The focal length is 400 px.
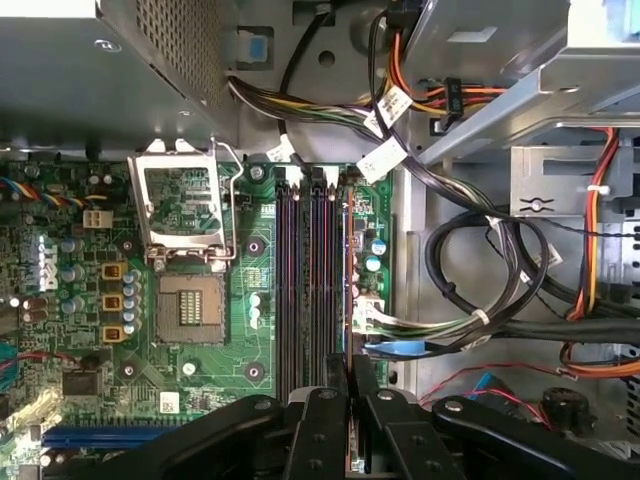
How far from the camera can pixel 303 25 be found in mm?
239

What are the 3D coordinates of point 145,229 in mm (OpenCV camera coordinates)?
(-99, -8, 224)

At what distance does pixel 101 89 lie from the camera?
0.444ft

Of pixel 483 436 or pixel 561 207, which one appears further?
pixel 561 207

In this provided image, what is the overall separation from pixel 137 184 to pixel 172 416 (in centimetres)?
13.9

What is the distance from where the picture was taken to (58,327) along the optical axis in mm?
235

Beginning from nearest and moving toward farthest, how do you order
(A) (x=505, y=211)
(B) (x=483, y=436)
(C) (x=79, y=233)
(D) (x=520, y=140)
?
(B) (x=483, y=436), (D) (x=520, y=140), (A) (x=505, y=211), (C) (x=79, y=233)

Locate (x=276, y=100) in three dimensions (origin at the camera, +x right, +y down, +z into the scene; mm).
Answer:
(-25, -82, 224)

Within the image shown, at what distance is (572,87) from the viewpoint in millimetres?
110

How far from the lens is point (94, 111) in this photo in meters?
0.160

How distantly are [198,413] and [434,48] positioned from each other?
0.239 meters

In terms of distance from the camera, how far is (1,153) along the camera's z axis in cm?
23.2

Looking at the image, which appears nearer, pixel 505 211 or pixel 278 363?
pixel 505 211

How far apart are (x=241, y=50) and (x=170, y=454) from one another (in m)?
0.225

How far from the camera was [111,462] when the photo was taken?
7.9 centimetres

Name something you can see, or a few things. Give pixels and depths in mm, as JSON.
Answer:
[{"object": "processor socket", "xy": [189, 304], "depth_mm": 234}]

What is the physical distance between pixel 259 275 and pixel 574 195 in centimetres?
17.1

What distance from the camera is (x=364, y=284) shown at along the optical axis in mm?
232
